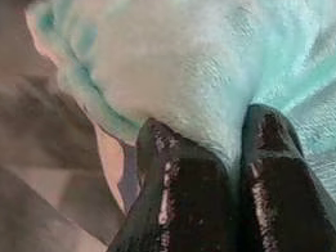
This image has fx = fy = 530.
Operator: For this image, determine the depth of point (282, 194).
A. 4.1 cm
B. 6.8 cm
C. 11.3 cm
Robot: B.
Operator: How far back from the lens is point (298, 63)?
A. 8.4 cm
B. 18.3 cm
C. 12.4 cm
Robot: C.
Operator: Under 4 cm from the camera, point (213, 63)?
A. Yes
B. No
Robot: B.
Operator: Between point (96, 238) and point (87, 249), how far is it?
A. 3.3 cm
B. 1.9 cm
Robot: A.
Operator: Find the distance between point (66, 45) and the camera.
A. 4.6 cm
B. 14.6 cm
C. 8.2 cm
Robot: B.
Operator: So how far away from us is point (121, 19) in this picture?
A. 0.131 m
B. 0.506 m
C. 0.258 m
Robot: A.
